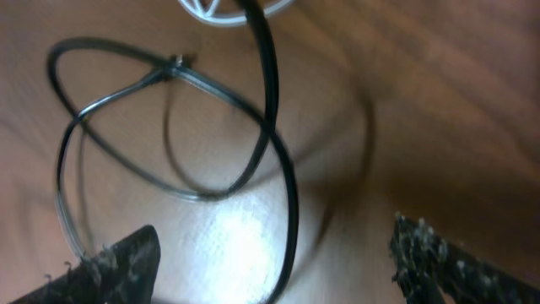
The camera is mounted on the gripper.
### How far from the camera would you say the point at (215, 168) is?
It's 16.4 cm away.

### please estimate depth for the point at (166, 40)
About 18.1 cm from the camera.

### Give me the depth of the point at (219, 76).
About 16.5 cm from the camera.

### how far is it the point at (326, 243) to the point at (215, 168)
Close to 7.5 cm.

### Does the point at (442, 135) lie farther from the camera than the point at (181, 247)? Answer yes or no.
No.

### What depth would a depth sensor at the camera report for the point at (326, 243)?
Roughly 14.0 cm.

